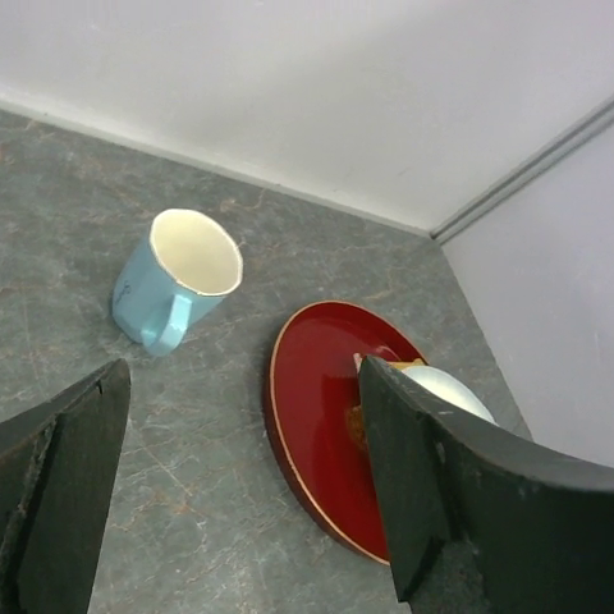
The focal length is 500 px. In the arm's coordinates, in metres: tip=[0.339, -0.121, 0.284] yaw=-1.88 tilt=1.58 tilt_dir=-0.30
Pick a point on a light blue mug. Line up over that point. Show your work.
Light blue mug: at (150, 284)
Going straight down, the gripper lands at: (32, 563)
Gap right in the image: about 0.017 m
Gap up in the image: about 0.181 m
Image right, in the arm's axes = (cos(yaw), sin(yaw)) = (cos(-1.88), sin(-1.88)) = (-0.304, -0.953)
Image up, in the arm's axes = (-sin(yaw), cos(yaw)) = (0.953, -0.304)
Move = gap right * image right + gap up * image up = 0.017 * (-0.304, -0.953) + 0.181 * (0.953, -0.304) = (0.167, -0.071) m
Target = tip + move = (0.339, -0.121) + (0.167, -0.071) = (0.506, -0.192) m
Length of the move = sqrt(0.167^2 + (-0.071)^2) = 0.181 m
Lined up before the move (within 0.02 m)? 0.181 >= 0.02, so no
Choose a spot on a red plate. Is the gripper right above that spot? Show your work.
Red plate: at (312, 393)
Going straight down, the gripper lands at: (32, 563)
Gap right in the image: about 0.242 m
Gap up in the image: about 0.201 m
Image right, in the arm's axes = (cos(yaw), sin(yaw)) = (cos(-1.88), sin(-1.88)) = (-0.304, -0.953)
Image up, in the arm's axes = (-sin(yaw), cos(yaw)) = (0.953, -0.304)
Move = gap right * image right + gap up * image up = 0.242 * (-0.304, -0.953) + 0.201 * (0.953, -0.304) = (0.118, -0.292) m
Target = tip + move = (0.339, -0.121) + (0.118, -0.292) = (0.457, -0.413) m
Length of the move = sqrt(0.118^2 + (-0.292)^2) = 0.315 m
Lined up (within 0.02 m)? 0.315 >= 0.02, so no
